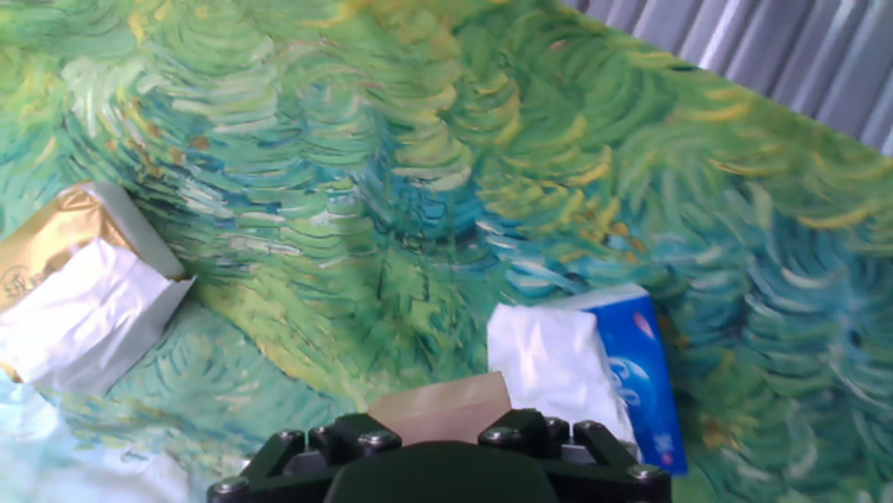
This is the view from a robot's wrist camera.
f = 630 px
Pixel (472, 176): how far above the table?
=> About 0 mm.
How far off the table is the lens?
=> About 499 mm.
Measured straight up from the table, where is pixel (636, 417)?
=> About 34 mm.
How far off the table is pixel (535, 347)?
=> About 37 mm.
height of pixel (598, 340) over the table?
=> About 40 mm.
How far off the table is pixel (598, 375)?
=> About 46 mm.
